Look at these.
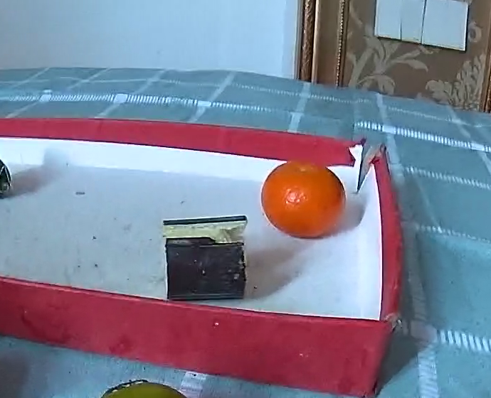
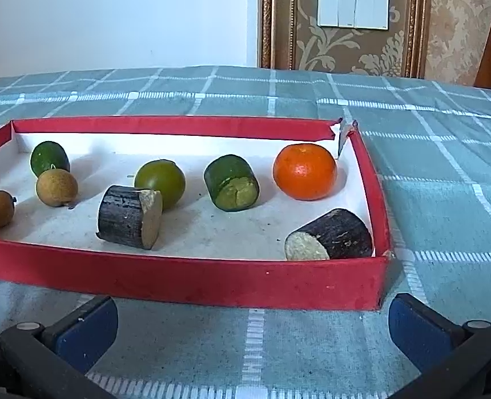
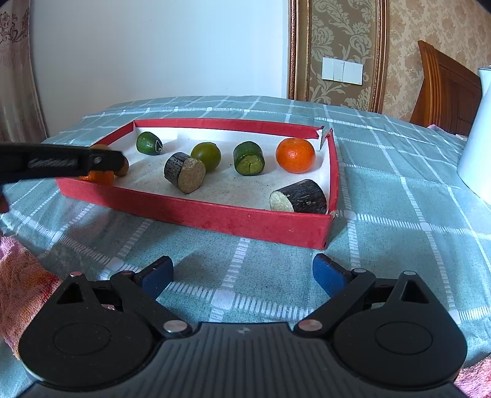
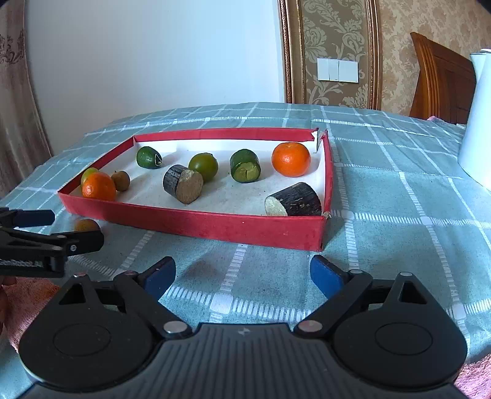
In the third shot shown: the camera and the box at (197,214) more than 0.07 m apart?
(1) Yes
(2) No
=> (1) Yes
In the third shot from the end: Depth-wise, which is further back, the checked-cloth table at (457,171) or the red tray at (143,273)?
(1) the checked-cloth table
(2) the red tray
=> (1) the checked-cloth table
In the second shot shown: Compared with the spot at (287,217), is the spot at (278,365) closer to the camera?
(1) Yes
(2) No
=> (1) Yes
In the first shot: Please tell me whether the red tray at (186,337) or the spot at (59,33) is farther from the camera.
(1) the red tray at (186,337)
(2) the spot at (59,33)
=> (2) the spot at (59,33)
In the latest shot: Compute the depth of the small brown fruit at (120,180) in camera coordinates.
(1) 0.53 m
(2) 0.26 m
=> (2) 0.26 m
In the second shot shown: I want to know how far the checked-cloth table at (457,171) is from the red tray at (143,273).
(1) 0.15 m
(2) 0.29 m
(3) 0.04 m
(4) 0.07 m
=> (2) 0.29 m
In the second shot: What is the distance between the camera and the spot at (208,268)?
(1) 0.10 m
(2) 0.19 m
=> (2) 0.19 m
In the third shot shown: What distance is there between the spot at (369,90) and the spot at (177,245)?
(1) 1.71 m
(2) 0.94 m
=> (2) 0.94 m
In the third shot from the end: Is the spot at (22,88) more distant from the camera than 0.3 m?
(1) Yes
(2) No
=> (1) Yes
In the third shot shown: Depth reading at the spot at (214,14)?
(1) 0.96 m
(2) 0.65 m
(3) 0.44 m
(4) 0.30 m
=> (2) 0.65 m
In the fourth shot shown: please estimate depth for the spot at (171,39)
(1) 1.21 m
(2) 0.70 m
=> (2) 0.70 m
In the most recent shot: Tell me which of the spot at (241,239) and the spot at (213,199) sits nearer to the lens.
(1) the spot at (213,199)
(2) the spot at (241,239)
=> (2) the spot at (241,239)
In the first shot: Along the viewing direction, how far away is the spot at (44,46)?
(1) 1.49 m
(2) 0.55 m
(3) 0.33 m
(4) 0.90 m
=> (4) 0.90 m
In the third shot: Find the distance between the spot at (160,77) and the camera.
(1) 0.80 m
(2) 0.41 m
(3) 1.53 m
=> (1) 0.80 m
